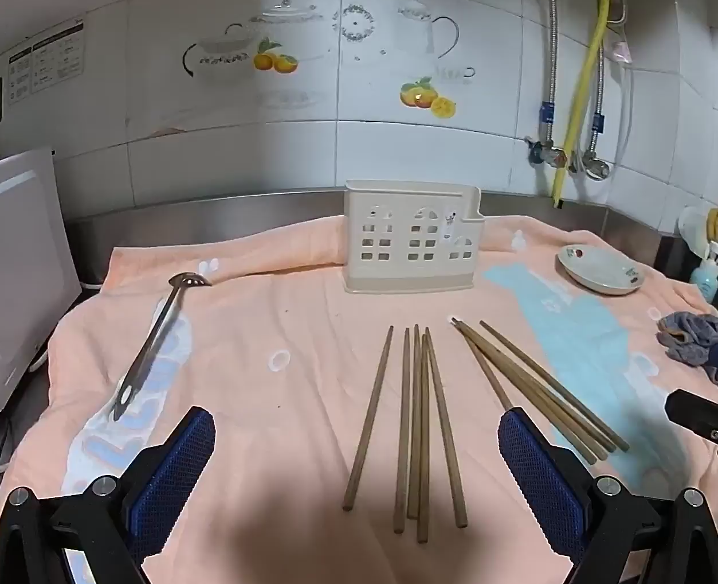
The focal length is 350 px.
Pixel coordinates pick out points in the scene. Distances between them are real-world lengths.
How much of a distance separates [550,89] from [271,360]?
2.086 ft

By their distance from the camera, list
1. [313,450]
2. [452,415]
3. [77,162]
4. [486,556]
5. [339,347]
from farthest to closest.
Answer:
[77,162] > [339,347] > [452,415] > [313,450] > [486,556]

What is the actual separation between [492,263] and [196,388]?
507 millimetres

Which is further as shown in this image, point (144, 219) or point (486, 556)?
point (144, 219)

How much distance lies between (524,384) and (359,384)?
0.167 meters

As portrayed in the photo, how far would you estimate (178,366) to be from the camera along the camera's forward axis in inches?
12.79

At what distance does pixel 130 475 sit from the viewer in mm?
65

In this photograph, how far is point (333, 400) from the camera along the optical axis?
301 millimetres

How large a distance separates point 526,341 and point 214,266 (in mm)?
445

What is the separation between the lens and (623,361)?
354mm

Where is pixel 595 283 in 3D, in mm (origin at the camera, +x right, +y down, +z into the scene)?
(394, -20, 495)

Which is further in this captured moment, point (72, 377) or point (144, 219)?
point (144, 219)

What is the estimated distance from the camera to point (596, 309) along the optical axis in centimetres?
46.7

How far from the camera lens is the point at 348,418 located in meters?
0.284

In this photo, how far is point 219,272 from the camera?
48.1 cm

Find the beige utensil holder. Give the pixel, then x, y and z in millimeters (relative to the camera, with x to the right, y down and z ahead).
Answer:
(411,239), at (67, -68, 450)

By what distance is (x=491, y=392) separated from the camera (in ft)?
1.037

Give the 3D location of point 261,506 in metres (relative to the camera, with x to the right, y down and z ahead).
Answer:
(-0.068, 0.146, 0.204)
